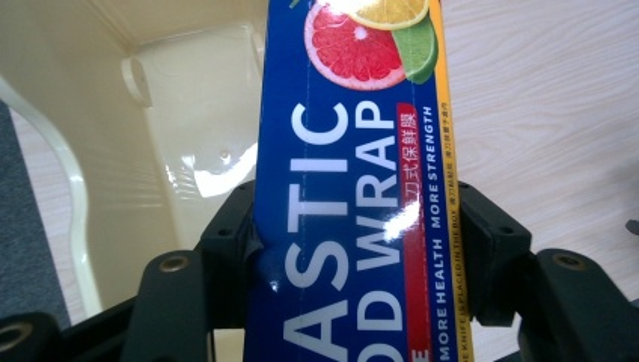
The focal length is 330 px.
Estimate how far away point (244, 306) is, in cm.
7.7
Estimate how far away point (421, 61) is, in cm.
9.7
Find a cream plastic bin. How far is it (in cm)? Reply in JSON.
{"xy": [131, 73], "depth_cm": 33.1}
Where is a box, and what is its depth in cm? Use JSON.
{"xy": [357, 294], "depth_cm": 7.9}
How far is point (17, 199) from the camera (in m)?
0.967
